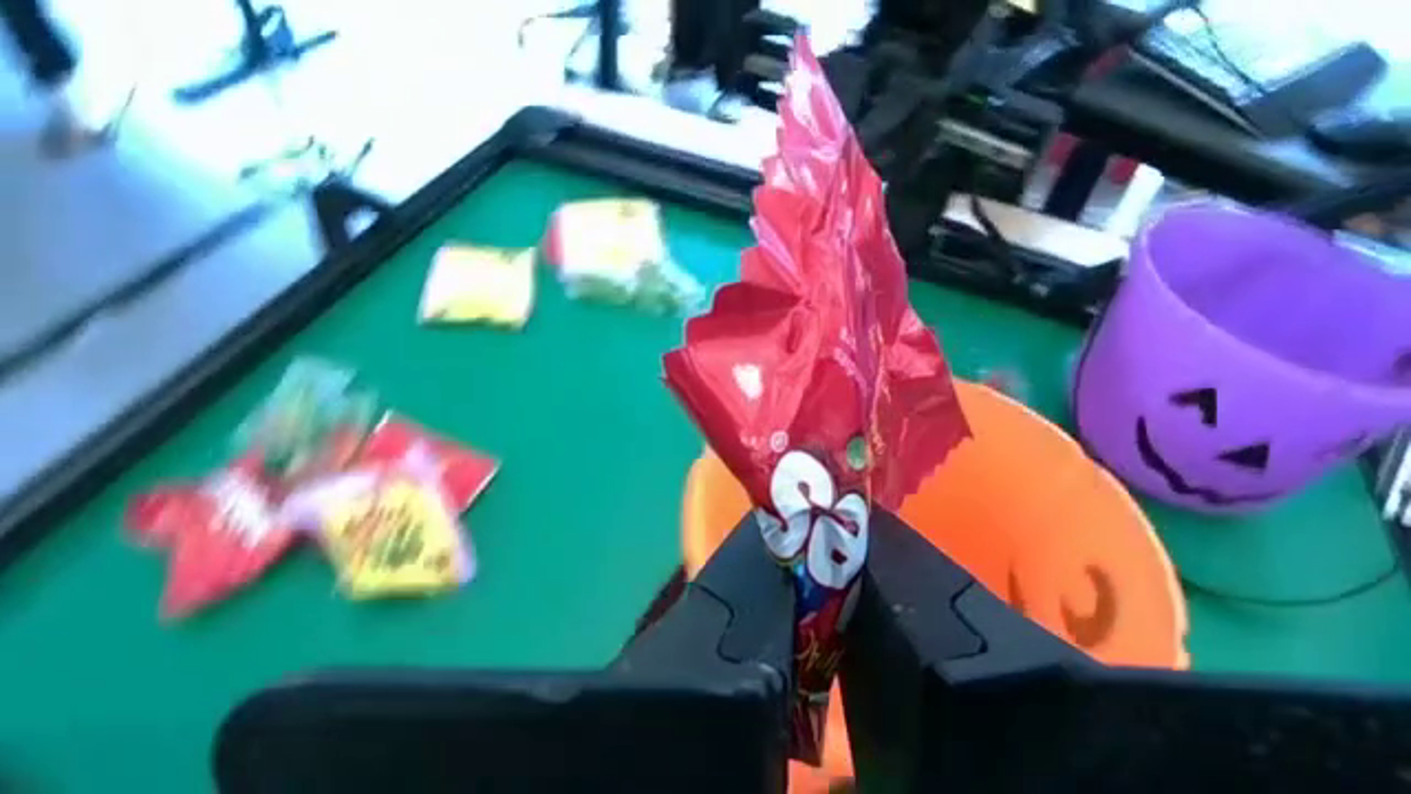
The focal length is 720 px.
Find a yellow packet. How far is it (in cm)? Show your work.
Location: (477, 290)
Edges: (425, 283), (533, 288)
Span in pixels = √((533 − 425)² + (288 − 283)²) = 108 px
True span ≈ 7.6 cm
Depth = focal length × true span / span in pixels = 720 × 7.6 / 108 = 50.7 cm
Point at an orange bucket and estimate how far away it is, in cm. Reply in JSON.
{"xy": [1021, 508], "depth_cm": 32.0}
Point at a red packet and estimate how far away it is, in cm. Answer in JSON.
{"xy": [810, 384], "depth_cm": 8.7}
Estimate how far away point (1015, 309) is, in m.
0.581
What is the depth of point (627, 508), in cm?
40.7
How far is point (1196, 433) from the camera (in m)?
0.398
